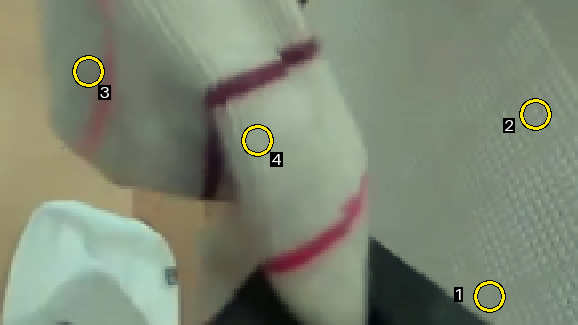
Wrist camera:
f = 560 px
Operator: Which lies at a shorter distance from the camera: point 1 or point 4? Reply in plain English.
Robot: Of point 1 and point 4, nearest the camera position is point 4.
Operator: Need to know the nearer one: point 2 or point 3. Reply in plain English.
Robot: Out of point 2 and point 3, closest to the camera is point 3.
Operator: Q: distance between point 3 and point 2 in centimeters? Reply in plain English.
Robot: Measured point to point, point 3 and point 2 are 17.3 centimetres apart.
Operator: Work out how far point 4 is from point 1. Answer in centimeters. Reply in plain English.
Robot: The actual distance between point 4 and point 1 is close to 16.9 centimetres.
